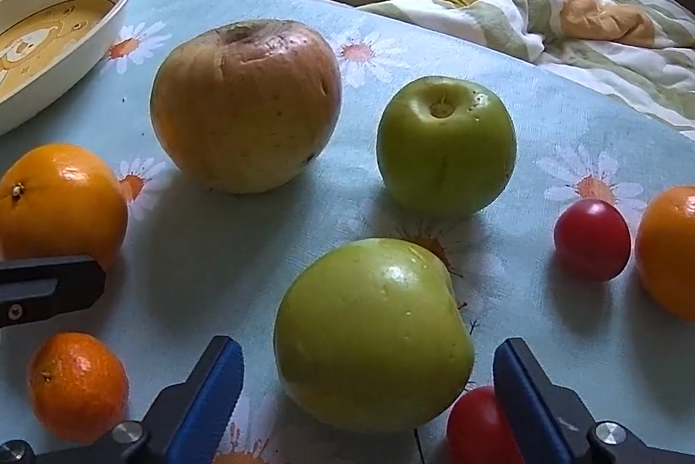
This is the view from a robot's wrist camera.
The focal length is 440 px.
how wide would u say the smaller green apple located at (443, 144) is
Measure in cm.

5.0 cm

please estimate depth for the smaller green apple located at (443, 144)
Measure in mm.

137 mm

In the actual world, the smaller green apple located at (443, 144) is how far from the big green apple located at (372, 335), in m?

0.070 m

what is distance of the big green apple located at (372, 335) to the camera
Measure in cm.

9.7 cm

